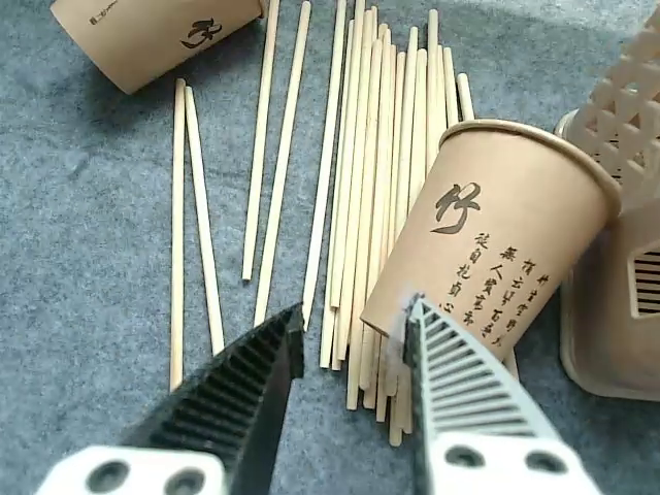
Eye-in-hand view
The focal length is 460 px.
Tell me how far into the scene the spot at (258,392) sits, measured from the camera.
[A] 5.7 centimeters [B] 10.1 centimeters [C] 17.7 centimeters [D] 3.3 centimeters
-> B
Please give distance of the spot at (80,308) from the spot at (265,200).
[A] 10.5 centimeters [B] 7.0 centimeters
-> A
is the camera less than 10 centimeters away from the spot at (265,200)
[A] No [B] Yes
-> A
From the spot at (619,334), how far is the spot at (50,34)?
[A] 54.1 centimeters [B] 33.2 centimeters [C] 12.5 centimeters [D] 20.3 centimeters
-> B
